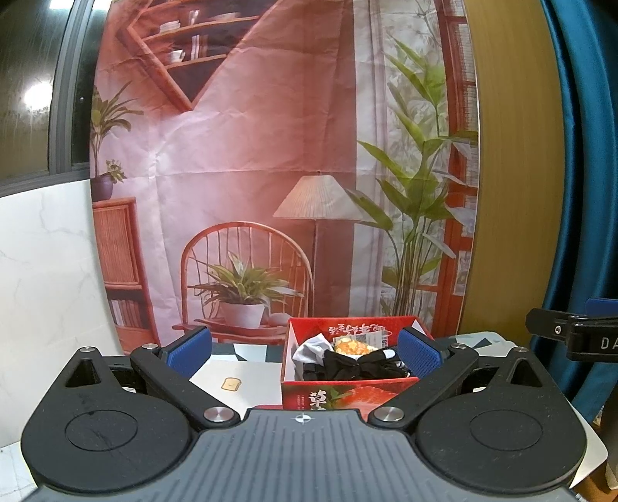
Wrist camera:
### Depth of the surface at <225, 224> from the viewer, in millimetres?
800 millimetres

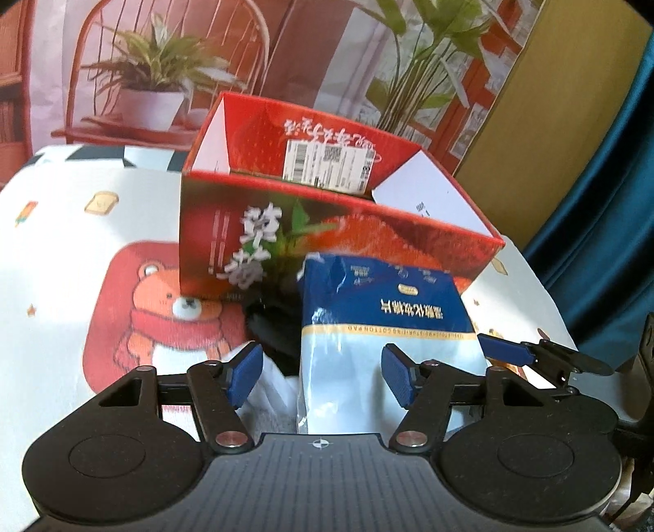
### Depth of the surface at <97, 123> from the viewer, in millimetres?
453 millimetres

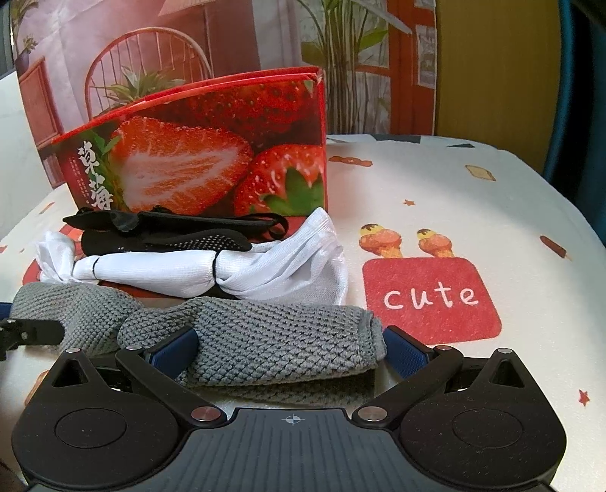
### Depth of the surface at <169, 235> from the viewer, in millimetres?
199 millimetres

